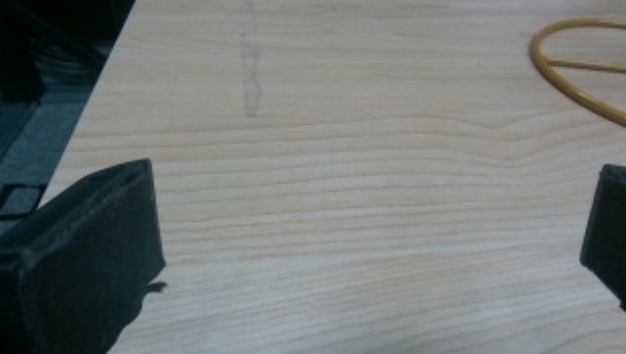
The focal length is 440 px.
ok so pixel 90,11 and pixel 165,83, which one is further away from the camera in this shot It's pixel 90,11.
Compute the depth of pixel 515,114 in camera coordinates. Maybe 0.229m.
Need depth of pixel 140,245 from the camera. 0.083m, roughly.
Pixel 19,266 is how far from the camera? Close to 0.056m.
How far is pixel 503,348 from me, looking through this camera? Around 0.133m.
